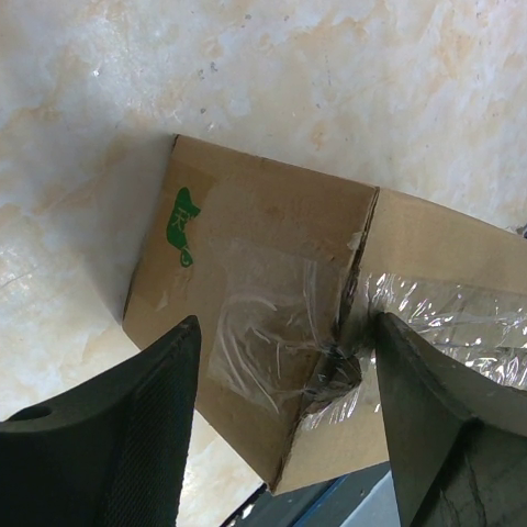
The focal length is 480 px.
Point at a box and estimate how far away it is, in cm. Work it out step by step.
Pixel: (287, 249)
Edges: (286, 490), (379, 187)
Size in pixels = √((379 - 286)² + (490 - 187)²) = 317 px
True size ≈ 9.3 cm
Distance from the camera = focal length × true size / size in pixels = 480 × 9.3 / 317 = 14.1 cm
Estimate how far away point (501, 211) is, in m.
0.436
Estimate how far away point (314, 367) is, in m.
0.135
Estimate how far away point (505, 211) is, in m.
0.440
